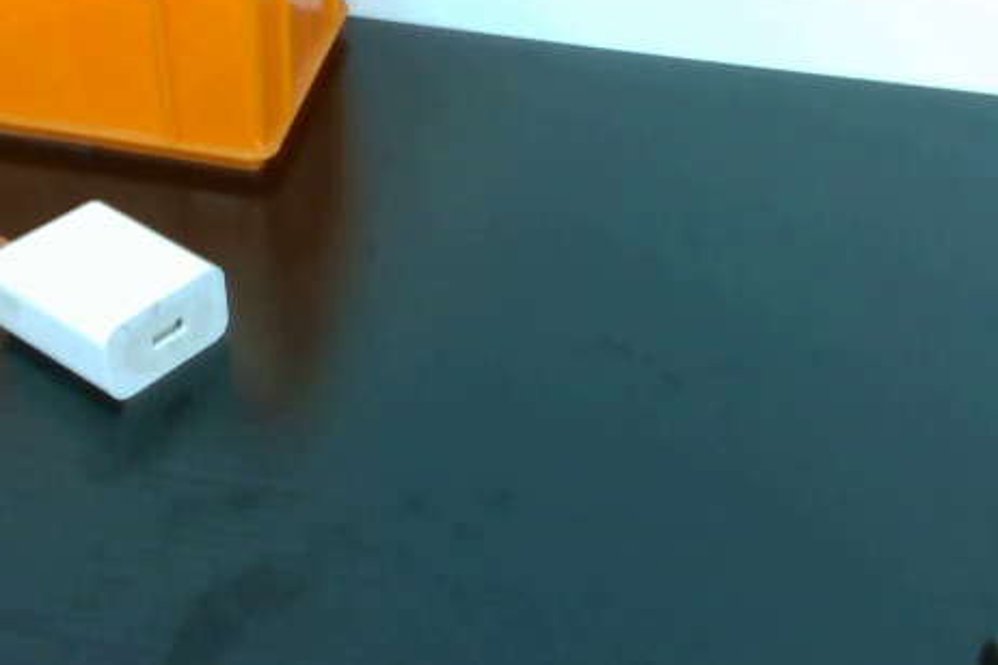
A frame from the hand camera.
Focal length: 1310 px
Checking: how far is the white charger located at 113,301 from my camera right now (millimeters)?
I'd estimate 390mm.
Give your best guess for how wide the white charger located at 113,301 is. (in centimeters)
About 6.3cm across.
